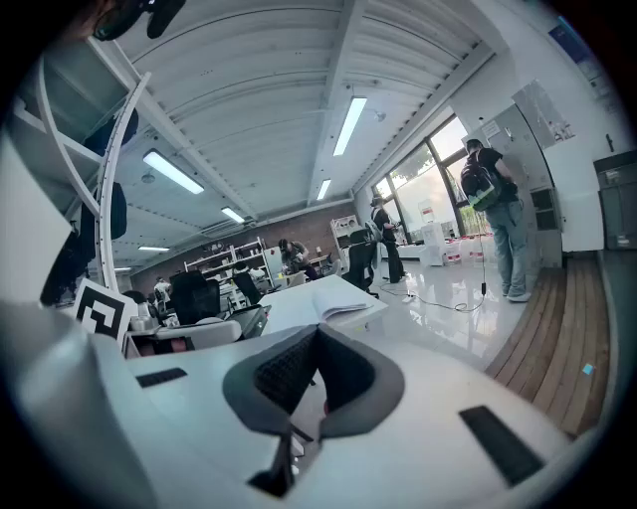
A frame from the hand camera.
Of the pair the point at <407, 179> and the point at <367, 232>, the one farther out is the point at <407, 179>.
Looking through the camera, the point at <245, 162> is about 2.26 m away.
Along the camera's viewing axis, the point at <248, 231> is 4.63 m out.
Checking the point at <256, 300> against the point at <455, 219>, the one with less depth is the point at <256, 300>.
